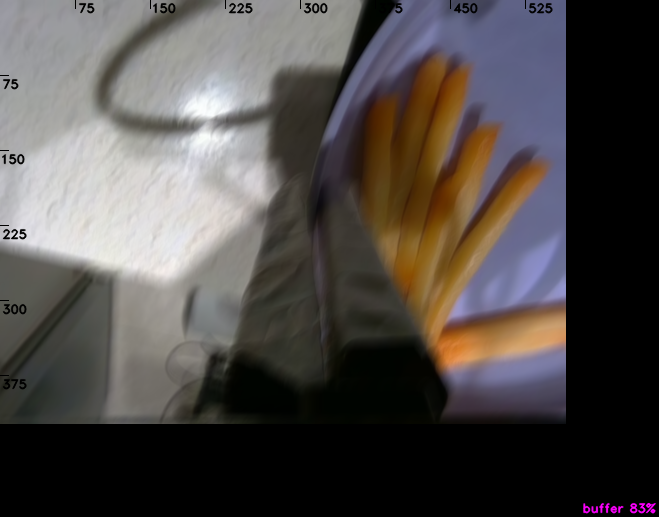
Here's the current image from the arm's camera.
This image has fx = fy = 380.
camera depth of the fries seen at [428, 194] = 155 millimeters
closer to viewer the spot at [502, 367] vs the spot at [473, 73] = the spot at [473, 73]
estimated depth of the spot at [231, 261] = 197 millimeters
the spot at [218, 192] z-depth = 181 millimeters
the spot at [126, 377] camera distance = 1460 millimeters
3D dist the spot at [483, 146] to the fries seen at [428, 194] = 29 millimeters
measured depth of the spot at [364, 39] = 149 millimeters
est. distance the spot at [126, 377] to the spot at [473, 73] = 1632 millimeters
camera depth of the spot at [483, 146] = 155 millimeters
